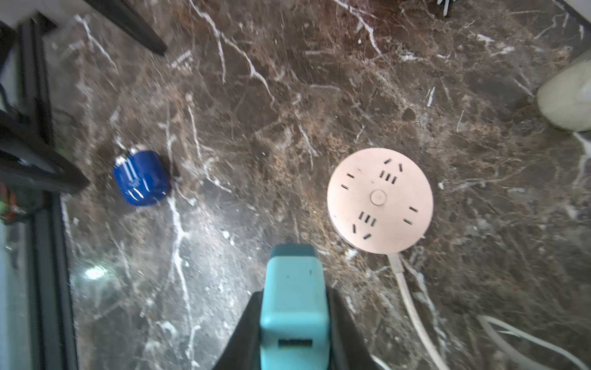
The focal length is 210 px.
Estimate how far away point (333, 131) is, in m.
0.262
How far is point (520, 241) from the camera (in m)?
0.204
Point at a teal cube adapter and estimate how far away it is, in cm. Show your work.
Pixel: (294, 326)
Opposite edges: (261, 306), (328, 306)
Span in pixels = 328 - 261 = 67 px
Actual span ~ 2.4 cm
Depth = focal length * actual span / span in pixels = 210 * 2.4 / 67 = 7.5 cm
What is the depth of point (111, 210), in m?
0.287
